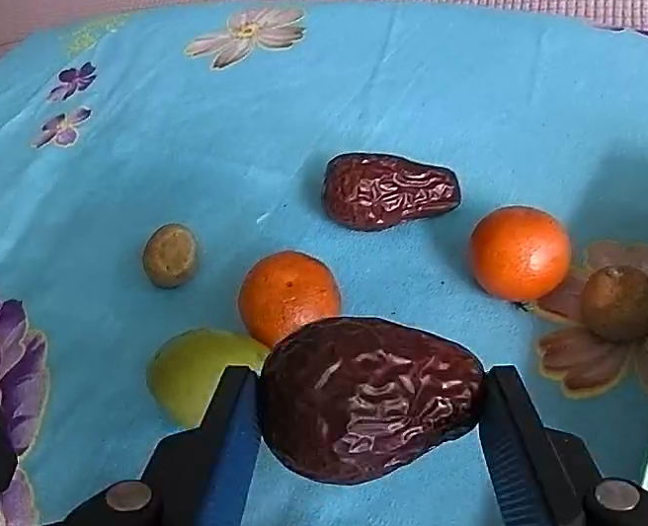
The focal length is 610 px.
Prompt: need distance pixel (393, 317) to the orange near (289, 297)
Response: approx. 39 mm

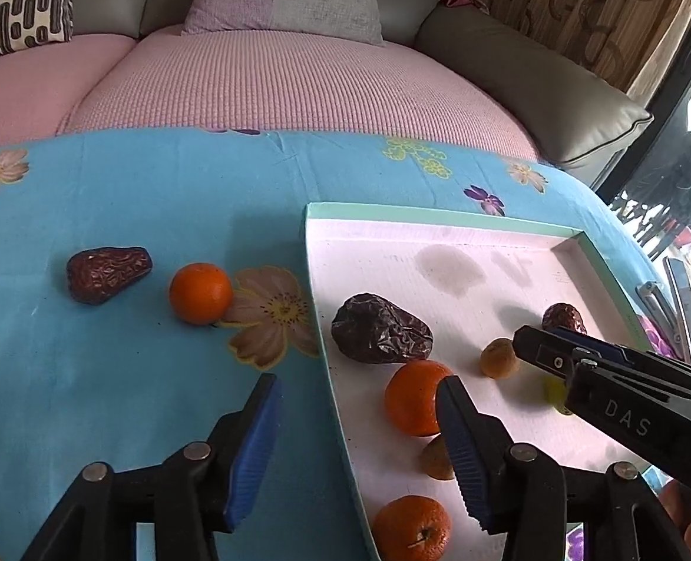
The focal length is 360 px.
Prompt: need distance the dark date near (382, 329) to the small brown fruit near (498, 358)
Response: approx. 79 mm

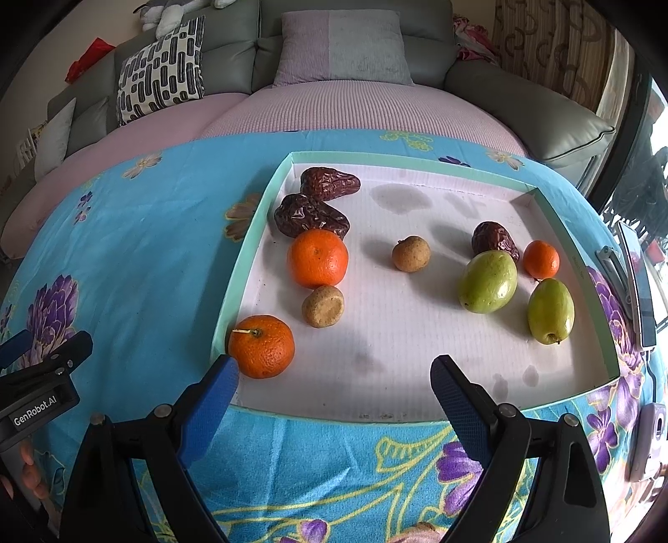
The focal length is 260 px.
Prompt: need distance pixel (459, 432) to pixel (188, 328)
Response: approx. 171 mm

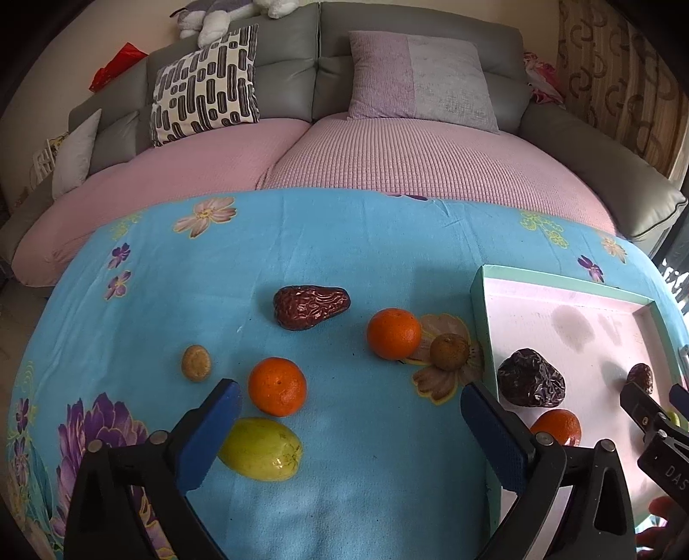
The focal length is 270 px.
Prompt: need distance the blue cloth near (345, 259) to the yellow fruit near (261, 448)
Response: approx. 169 mm

